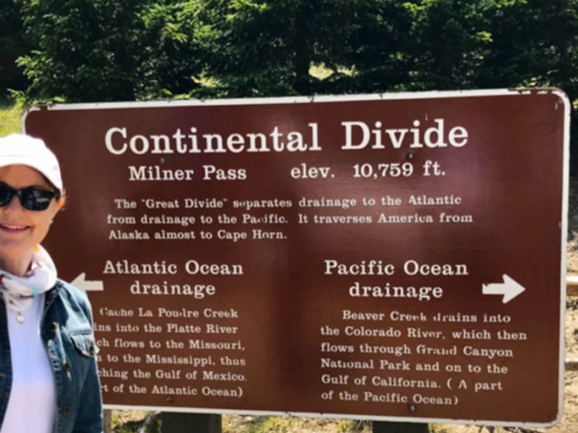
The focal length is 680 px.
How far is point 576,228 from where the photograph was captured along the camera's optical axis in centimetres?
931

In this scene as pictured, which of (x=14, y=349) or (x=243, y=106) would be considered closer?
(x=14, y=349)

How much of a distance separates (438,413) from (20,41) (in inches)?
935

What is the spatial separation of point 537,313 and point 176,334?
1707mm

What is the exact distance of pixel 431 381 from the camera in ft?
10.1

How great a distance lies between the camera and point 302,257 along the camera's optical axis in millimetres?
3172

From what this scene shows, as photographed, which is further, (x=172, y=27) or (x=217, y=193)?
(x=172, y=27)

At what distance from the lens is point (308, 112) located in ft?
10.3

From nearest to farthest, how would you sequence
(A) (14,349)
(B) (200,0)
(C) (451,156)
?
(A) (14,349)
(C) (451,156)
(B) (200,0)

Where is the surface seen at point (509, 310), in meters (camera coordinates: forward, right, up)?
(2.97, 0.98, -0.42)

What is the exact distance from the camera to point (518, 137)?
114 inches

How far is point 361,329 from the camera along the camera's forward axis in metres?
3.13

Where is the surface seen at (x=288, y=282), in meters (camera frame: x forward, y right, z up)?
(3.21, 0.00, -0.31)

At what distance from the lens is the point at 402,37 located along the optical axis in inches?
427

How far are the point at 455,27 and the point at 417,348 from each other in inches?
315

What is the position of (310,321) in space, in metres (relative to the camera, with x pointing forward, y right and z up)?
(3.20, 0.10, -0.50)

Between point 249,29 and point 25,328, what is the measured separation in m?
9.32

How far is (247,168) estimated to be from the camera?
3.21m

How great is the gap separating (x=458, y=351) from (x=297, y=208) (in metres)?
0.98

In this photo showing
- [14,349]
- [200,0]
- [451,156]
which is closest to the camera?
[14,349]

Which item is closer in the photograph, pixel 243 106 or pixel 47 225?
pixel 47 225

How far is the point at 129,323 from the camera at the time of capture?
339cm

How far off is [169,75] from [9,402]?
10.7m
